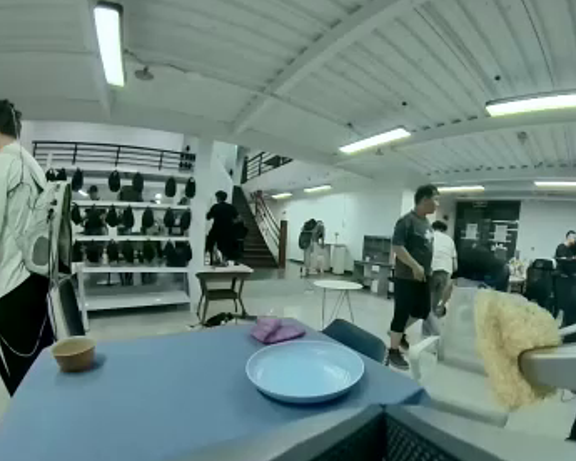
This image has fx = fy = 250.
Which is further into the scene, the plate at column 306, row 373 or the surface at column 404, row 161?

the surface at column 404, row 161

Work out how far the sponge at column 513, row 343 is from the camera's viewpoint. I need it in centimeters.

roughly 12.1 centimeters

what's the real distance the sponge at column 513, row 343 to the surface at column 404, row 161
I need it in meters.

roughly 4.713 meters

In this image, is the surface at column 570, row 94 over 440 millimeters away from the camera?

yes

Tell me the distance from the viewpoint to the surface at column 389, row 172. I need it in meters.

roughly 4.625 meters

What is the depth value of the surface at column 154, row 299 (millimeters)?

roughly 3316 millimeters

